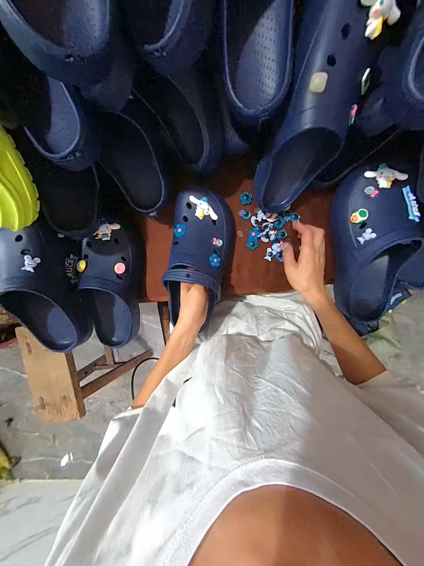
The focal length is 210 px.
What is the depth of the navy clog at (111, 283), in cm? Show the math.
Edges: (116, 222), (104, 346)
Physical span ≈ 26.7 cm
Span in pixels = √((116 - 104)² + (346 - 222)²) = 125 px
Depth = focal length × physical span / span in pixels = 210 × 26.7 / 125 = 44.9 cm
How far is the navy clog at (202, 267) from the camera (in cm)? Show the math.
Edges: (198, 188), (173, 327)
Physical span ≈ 27.2 cm
Span in pixels = √((198 - 173)² + (327 - 188)²) = 141 px
Depth = focal length × physical span / span in pixels = 210 × 27.2 / 141 = 40.5 cm
